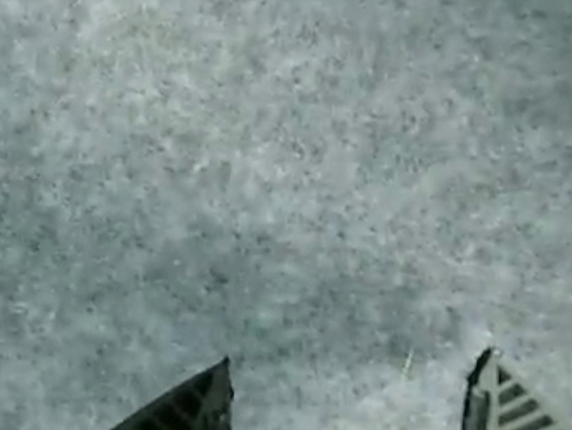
Input: Please report the distance between the lens and the point at (560, 260). I need it in centimetres. Number only.
Output: 13.5
Input: Between the point at (404, 75) and the point at (226, 396), which is at greater depth?
Output: point at (404, 75)
Input: How much distance lies between the point at (257, 378) and the point at (560, 260), point to point? I need it in centimetres. Number only.
Output: 5.7
Input: So how far away from us is the point at (32, 397) in this picture? I need it in centimetres. Number only.
Output: 14.6
Input: Let me know the depth of the point at (153, 139). I need it in centimetres. Number only.
Output: 14.7
Input: the depth at the point at (257, 378)? I need it in centimetres. Number only.
Output: 13.9
Input: How far does the camera sit from the point at (144, 377)? I need it in centimetres. Number only.
Output: 14.2
Input: What's the spatial distance between the point at (153, 139) and the point at (144, 377)? I need it in centimetres. Number only.
Output: 4.4
